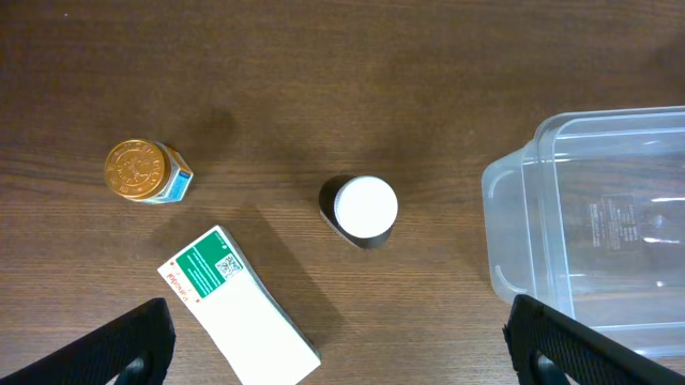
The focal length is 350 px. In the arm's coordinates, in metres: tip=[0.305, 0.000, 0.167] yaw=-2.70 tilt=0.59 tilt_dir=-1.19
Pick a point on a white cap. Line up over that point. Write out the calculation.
White cap: pixel (365, 198)
Spot straight below the gripper: (332, 266)
Error right in the image ≈ 0.013 m
Error up in the image ≈ 0.040 m
Image right, in the arm's axes = (cos(yaw), sin(yaw)) = (cos(-2.70), sin(-2.70)) = (-0.904, -0.427)
Image up, in the arm's axes = (-sin(yaw), cos(yaw)) = (0.427, -0.904)
Move = error right × image right + error up × image up = 0.013 × (-0.904, -0.427) + 0.040 × (0.427, -0.904) = (0.005, -0.042) m
Goal = tip + move = (0.305, 0.000) + (0.005, -0.042) = (0.310, -0.042) m
Length of the move = √(0.005² + (-0.042)²) = 0.042 m
Already lined up (within 0.02 m)? 0.042 ≥ 0.02, so no
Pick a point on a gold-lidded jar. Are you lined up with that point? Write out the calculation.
Gold-lidded jar: pixel (148, 174)
Spot straight below the gripper: (332, 266)
Error right in the image ≈ -0.119 m
Error up in the image ≈ 0.060 m
Image right, in the arm's axes = (cos(yaw), sin(yaw)) = (cos(-2.70), sin(-2.70)) = (-0.904, -0.427)
Image up, in the arm's axes = (-sin(yaw), cos(yaw)) = (0.427, -0.904)
Move = error right × image right + error up × image up = -0.119 × (-0.904, -0.427) + 0.060 × (0.427, -0.904) = (0.133, -0.003) m
Goal = tip + move = (0.305, 0.000) + (0.133, -0.003) = (0.438, -0.003) m
Length of the move = √(0.133² + (-0.003)²) = 0.133 m
Lined up (within 0.02 m)? 0.133 ≥ 0.02, so no
